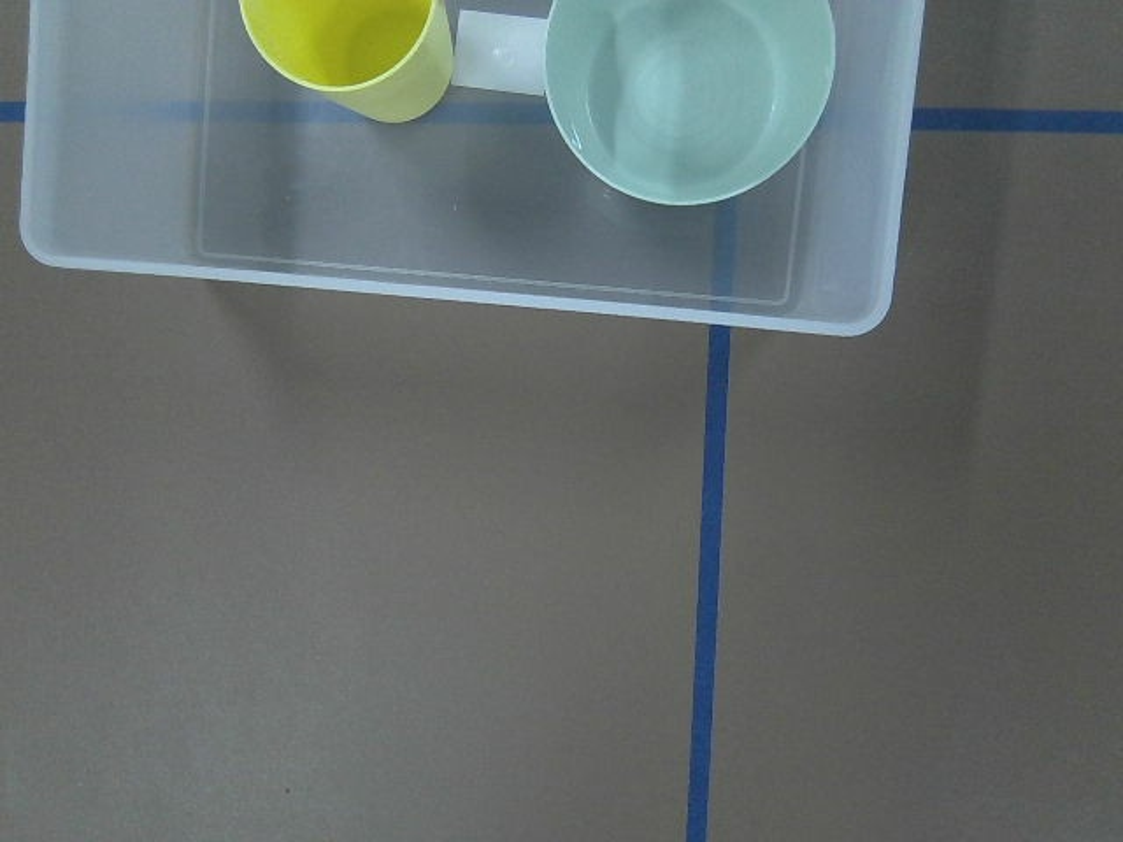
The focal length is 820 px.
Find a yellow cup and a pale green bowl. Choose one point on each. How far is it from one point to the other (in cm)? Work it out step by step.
Yellow cup: pixel (376, 57), depth: about 38.9 cm
Pale green bowl: pixel (685, 100), depth: about 37.9 cm
Offset across the image: about 14.8 cm
Depth offset = 38.9 - 37.9 = 1.0 cm
Straight-line distance = sqrt(offset across the image^2 + depth offset^2) = sqrt(14.8^2 + 1.0^2) = 14.8 cm
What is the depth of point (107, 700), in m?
0.428
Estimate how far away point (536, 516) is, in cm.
40.4
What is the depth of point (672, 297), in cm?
38.9
